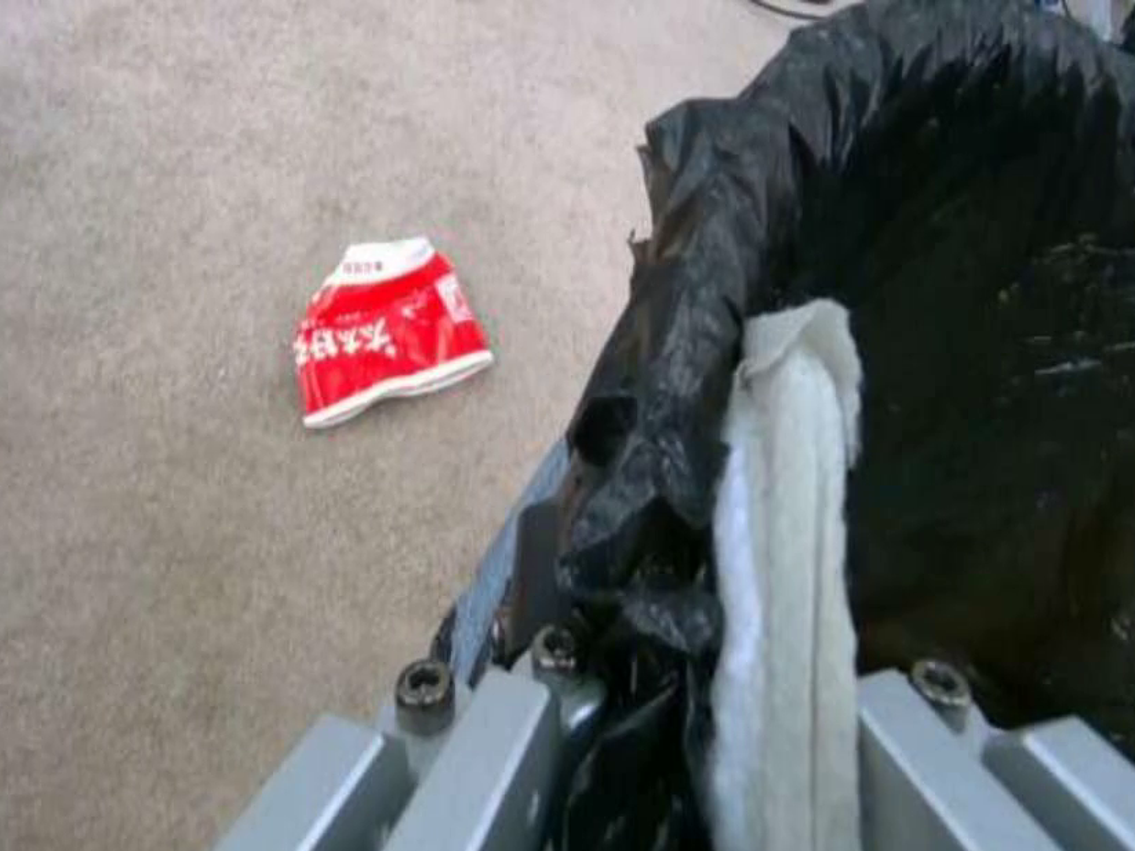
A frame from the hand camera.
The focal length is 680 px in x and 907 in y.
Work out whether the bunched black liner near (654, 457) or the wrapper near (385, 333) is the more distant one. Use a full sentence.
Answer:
Comparing how far the bunched black liner near (654, 457) and the wrapper near (385, 333) are from the camera, the farther is the wrapper.
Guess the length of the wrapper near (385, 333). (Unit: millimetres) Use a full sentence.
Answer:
Judging from the image, the wrapper near (385, 333) is about 145 millimetres long.
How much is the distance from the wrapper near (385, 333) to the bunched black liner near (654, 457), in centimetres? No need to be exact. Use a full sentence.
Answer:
Measured point to point, the wrapper near (385, 333) and the bunched black liner near (654, 457) are 50 centimetres apart.
